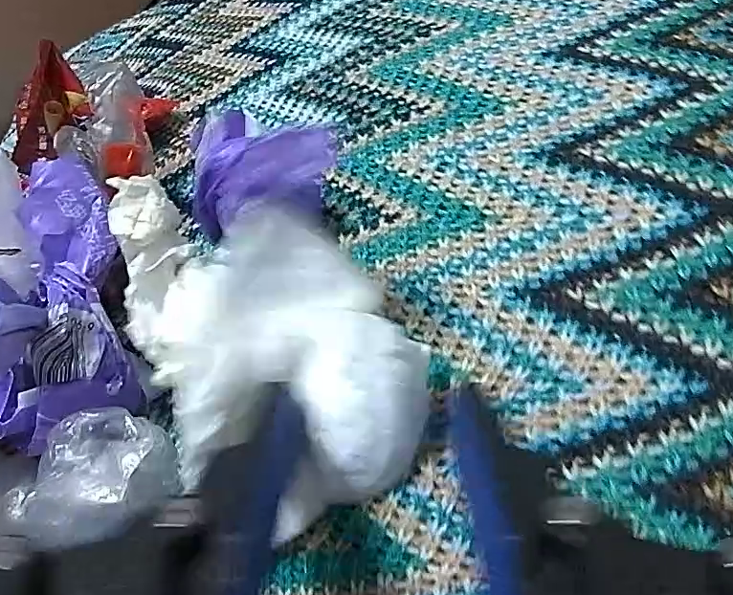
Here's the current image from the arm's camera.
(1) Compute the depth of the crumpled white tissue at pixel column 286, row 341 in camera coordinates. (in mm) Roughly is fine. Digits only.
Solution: 127
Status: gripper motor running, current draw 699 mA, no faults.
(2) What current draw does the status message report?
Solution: The reported current draw is 699 mA.
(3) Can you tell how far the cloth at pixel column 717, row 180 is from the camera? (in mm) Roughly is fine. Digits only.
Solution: 119
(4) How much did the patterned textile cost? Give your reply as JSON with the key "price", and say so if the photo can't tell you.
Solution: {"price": "can't tell from the photo"}
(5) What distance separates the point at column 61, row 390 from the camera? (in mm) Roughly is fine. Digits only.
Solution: 134
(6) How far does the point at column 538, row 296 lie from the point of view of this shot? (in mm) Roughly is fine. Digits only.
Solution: 129
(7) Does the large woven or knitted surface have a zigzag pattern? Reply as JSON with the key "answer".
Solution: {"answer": "yes"}
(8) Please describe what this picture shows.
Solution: A gripper with blue fingers is near crumpled white material, with purple, clear and red wrappers to the left on a teal, beige and black zigzag textile.
